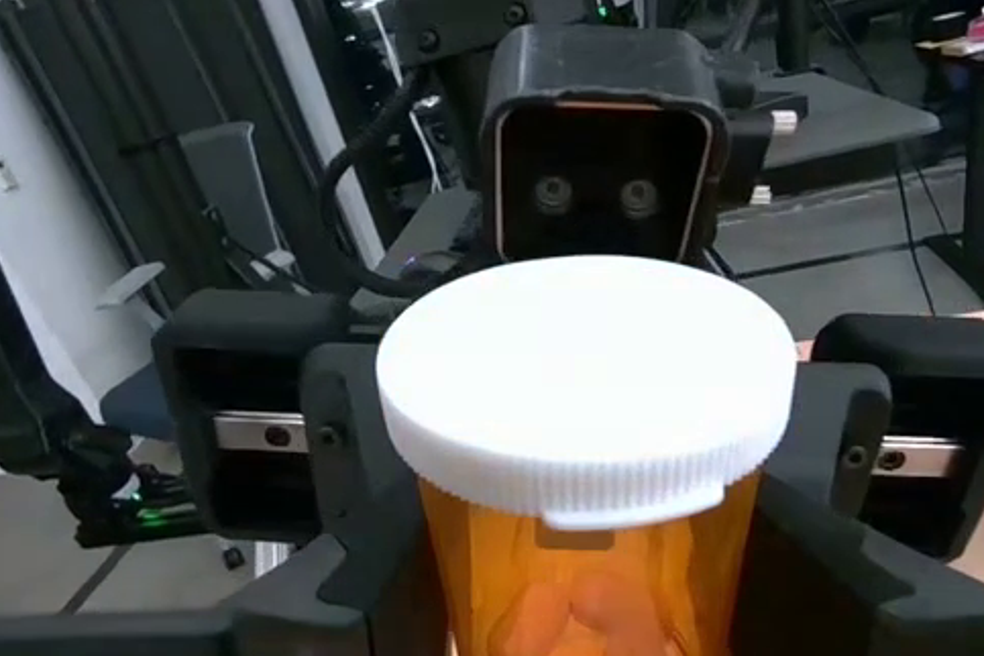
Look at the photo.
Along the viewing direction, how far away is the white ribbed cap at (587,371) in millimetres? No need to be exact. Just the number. 75
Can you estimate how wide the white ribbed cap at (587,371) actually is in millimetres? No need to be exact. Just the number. 44
